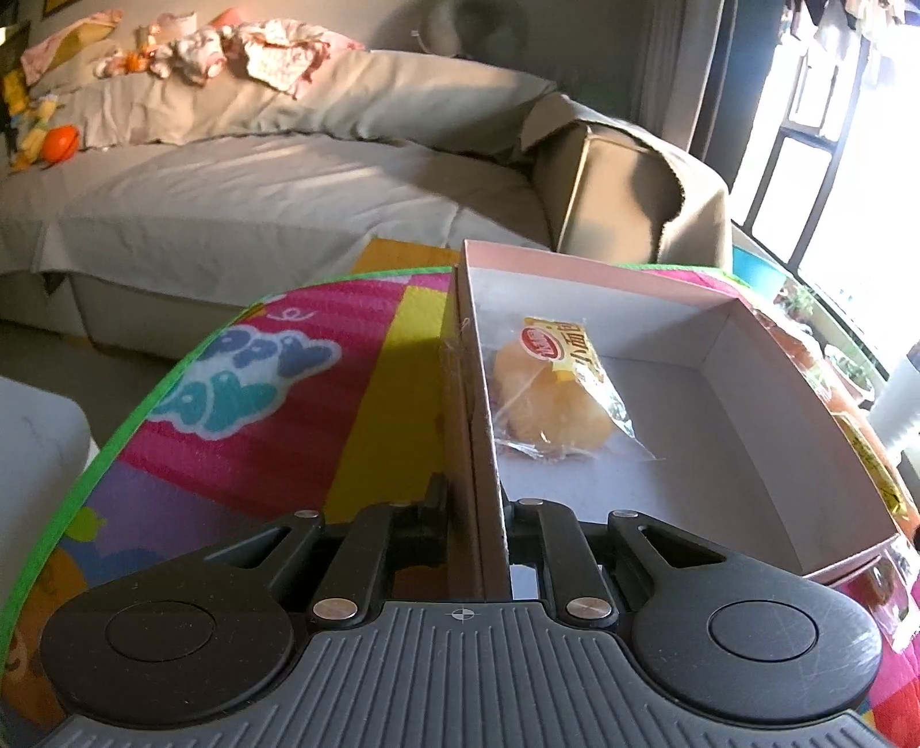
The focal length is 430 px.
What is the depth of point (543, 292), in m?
0.239
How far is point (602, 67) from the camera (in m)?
0.974
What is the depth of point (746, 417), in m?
0.222
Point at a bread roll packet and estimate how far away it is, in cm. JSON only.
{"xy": [560, 406], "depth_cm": 18.8}
